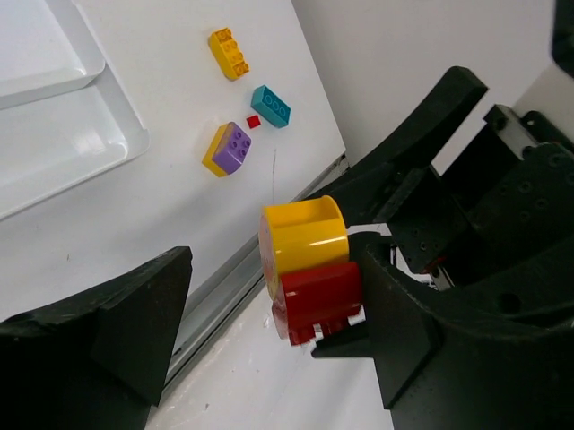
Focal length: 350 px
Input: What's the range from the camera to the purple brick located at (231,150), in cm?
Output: The depth is 42.5cm.
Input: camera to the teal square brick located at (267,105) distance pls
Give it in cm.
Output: Roughly 51.7cm.
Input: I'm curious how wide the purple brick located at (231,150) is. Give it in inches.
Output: I'd say 1.4in.
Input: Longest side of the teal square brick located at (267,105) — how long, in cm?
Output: Somewhere around 6.8cm.
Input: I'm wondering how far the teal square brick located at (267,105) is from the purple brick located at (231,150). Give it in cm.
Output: Around 13.0cm.
